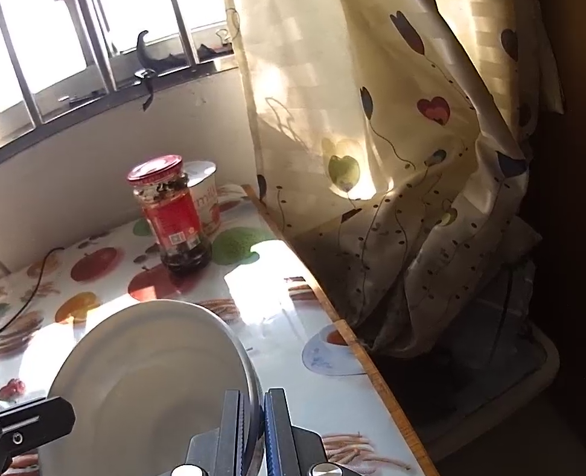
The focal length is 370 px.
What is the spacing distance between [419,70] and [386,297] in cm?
32.8

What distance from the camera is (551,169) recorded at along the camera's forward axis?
0.644m

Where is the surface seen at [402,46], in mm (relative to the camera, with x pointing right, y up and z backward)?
(153, 266, -448)

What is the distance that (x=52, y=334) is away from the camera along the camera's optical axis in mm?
374

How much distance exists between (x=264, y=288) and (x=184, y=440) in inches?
9.75

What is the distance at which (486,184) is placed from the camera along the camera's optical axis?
43.3cm

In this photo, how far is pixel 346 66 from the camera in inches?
16.26

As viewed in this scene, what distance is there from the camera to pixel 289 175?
0.540m

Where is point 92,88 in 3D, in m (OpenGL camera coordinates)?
(-0.327, 0.272, -0.535)

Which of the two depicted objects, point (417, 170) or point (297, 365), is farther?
point (417, 170)

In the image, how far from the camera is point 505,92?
58.8 centimetres

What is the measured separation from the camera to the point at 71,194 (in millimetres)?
555

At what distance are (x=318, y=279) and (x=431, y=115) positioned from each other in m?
0.309

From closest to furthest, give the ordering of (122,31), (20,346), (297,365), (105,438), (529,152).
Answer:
1. (105,438)
2. (297,365)
3. (20,346)
4. (122,31)
5. (529,152)

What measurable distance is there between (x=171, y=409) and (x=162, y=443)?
0.65 inches

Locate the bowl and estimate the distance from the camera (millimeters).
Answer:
(151, 376), 151 millimeters

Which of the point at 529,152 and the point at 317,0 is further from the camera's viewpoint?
the point at 529,152

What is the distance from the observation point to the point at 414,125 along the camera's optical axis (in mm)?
495
